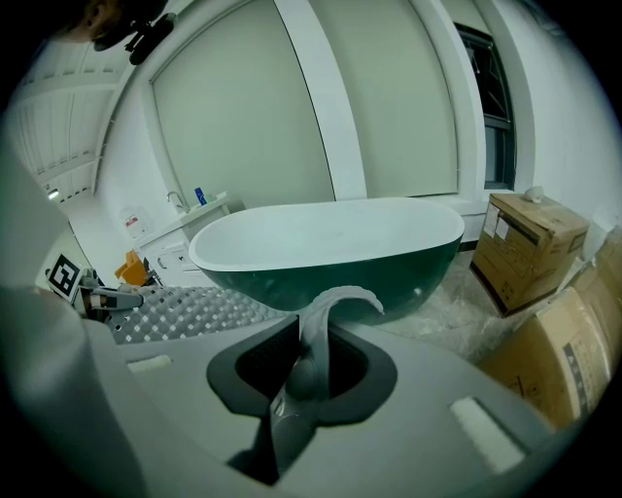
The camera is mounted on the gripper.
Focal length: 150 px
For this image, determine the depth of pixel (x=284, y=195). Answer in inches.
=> Its depth is about 41.7 in.
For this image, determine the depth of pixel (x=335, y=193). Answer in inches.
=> Its depth is about 34.1 in.
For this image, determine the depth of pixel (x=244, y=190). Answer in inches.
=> Its depth is about 42.0 in.
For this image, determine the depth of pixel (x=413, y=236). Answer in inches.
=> Its depth is about 26.9 in.
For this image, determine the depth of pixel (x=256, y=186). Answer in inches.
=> Its depth is about 41.0 in.
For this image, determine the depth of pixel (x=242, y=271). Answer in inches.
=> Its depth is about 14.8 in.
